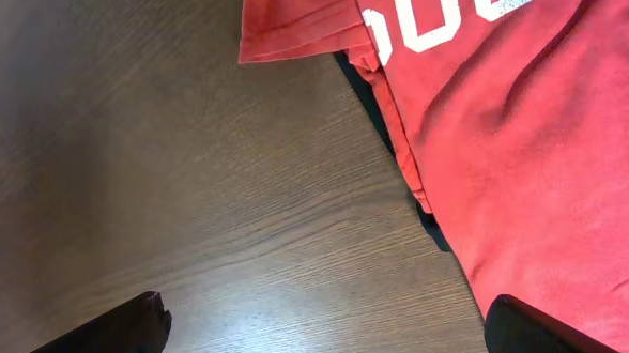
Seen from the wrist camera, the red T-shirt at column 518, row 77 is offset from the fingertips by 0.092 m right.
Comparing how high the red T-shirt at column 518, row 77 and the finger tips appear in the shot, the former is higher.
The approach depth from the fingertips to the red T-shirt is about 0.101 m.
